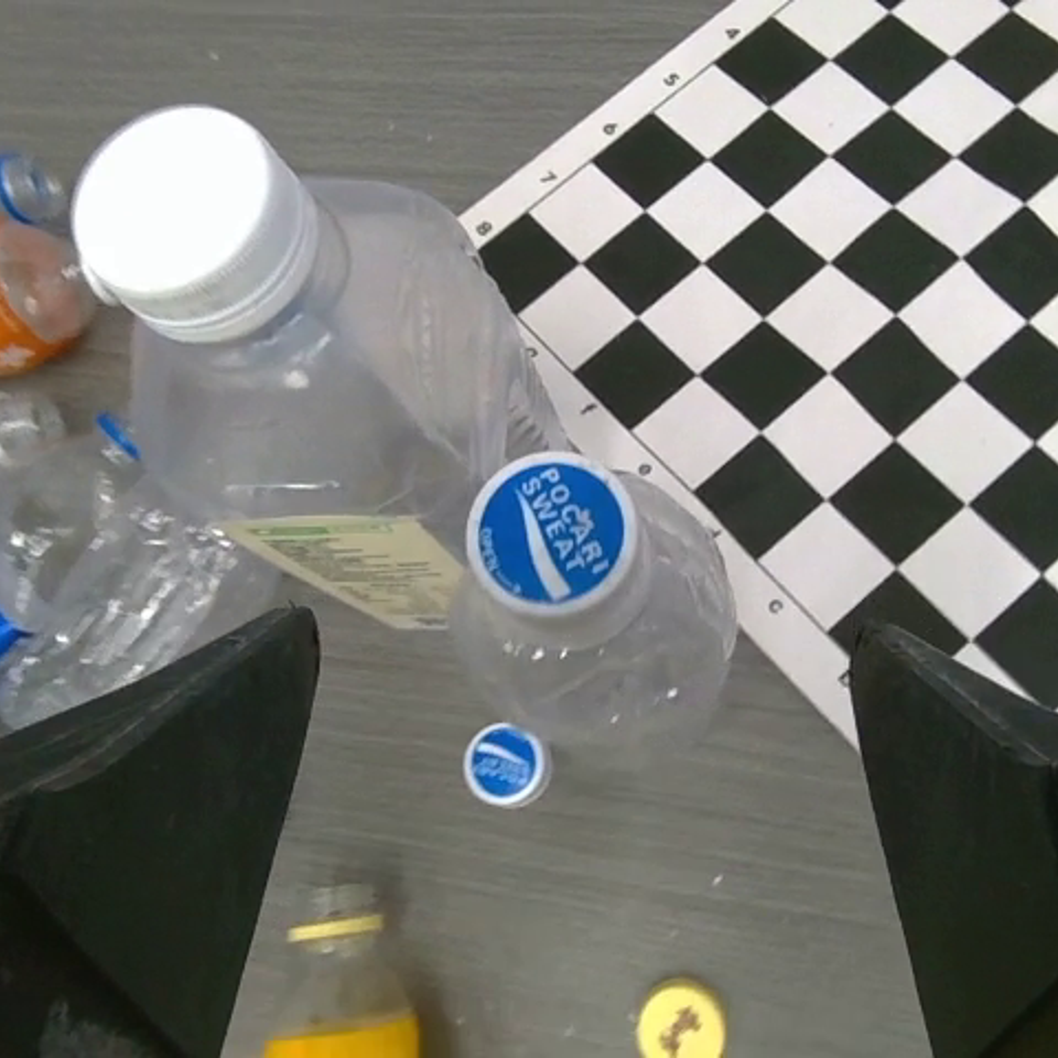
1. If this photo were placed immediately to the left of another photo, would the squarish bottle near (320,422) be closer to the join than to this photo's outer edge?
No
2. Reading the image from its top edge downward, does the white cap near (190,221) come after the blue-and-white cap near (549,532)?
No
3. To help someone find the blue-and-white cap near (549,532), should I tell them to look right of the squarish bottle near (320,422) in the image?
Yes
4. Is it wrong to say that the blue-and-white cap near (549,532) sits left of the white cap near (190,221) from the camera's point of view?
Yes
5. If the white cap near (190,221) and the upright slim bottle near (653,644) swapped places, would the white cap near (190,221) end up farther left in the picture?
No
